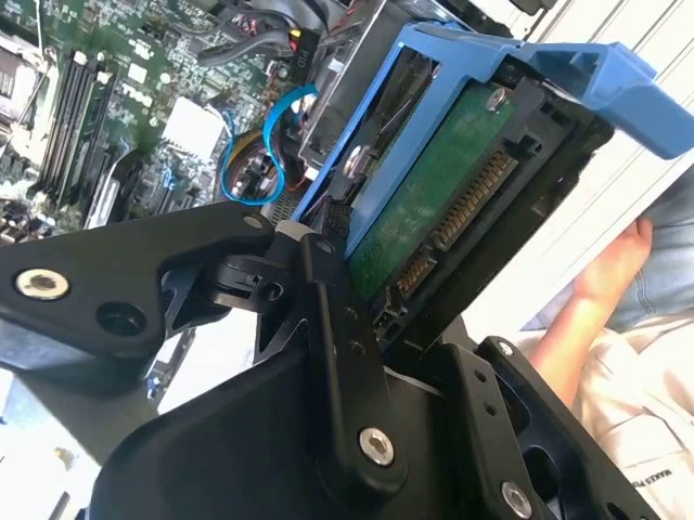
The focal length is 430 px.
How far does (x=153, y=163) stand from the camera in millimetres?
406

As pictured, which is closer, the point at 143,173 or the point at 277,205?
the point at 277,205

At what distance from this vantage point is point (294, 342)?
94 millimetres

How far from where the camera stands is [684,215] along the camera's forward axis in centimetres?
69.6

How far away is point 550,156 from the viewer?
0.086 metres

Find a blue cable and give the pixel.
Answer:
(279, 181)

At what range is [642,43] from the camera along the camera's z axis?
0.382 meters

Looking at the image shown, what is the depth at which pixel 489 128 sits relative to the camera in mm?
93

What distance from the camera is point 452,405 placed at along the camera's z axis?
0.293ft

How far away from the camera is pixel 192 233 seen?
0.092 metres

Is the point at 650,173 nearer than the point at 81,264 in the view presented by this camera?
No

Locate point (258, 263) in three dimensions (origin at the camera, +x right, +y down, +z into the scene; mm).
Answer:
(-21, 1, 105)

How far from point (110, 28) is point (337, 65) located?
20.5cm

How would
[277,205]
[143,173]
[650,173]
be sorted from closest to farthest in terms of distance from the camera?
[277,205] → [143,173] → [650,173]

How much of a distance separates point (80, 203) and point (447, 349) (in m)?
0.427

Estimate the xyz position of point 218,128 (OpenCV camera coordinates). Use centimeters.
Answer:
(-11.5, -11.9, 38.6)

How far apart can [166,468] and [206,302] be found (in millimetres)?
54

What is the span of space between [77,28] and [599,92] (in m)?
0.412
